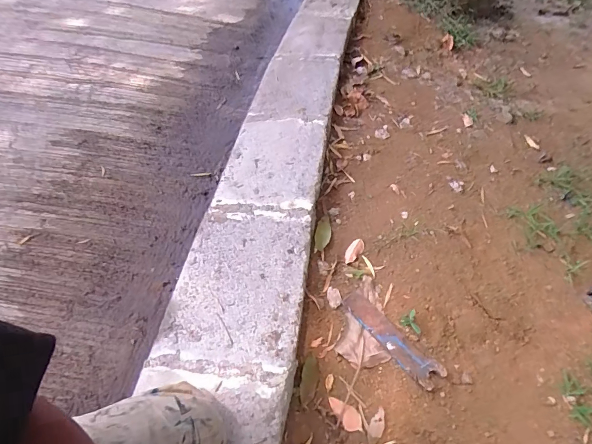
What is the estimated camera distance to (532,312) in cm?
88.9

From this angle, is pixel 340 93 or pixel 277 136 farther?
pixel 340 93

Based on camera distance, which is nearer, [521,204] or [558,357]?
[558,357]

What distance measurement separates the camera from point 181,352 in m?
0.70

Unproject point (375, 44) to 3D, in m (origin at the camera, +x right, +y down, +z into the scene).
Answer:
(0.336, -0.756, 1.585)

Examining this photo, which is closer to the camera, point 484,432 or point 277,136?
point 484,432

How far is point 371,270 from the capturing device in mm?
898

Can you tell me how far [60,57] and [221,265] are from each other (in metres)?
1.12

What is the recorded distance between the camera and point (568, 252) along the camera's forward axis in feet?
3.39

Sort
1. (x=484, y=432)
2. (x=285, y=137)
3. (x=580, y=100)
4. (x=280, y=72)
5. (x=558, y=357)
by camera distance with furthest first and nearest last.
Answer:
(x=580, y=100)
(x=280, y=72)
(x=285, y=137)
(x=558, y=357)
(x=484, y=432)

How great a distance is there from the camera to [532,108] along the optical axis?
4.939 feet

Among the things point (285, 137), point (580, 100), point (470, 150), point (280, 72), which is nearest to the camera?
point (285, 137)

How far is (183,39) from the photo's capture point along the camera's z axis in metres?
1.54

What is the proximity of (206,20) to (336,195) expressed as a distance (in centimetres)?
114.3

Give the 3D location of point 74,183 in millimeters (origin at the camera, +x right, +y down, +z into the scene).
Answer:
(-607, -106, 1024)

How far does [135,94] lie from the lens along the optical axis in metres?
1.29

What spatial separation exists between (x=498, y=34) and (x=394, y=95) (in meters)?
0.96

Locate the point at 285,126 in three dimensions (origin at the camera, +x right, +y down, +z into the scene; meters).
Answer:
(-0.033, -0.295, 1.148)

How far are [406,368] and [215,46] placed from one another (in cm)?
139.3

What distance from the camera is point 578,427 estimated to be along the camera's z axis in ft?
2.41

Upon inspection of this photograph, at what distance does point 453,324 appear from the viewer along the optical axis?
2.744 ft

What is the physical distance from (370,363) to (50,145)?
3.517 feet

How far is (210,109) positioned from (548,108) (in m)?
1.35
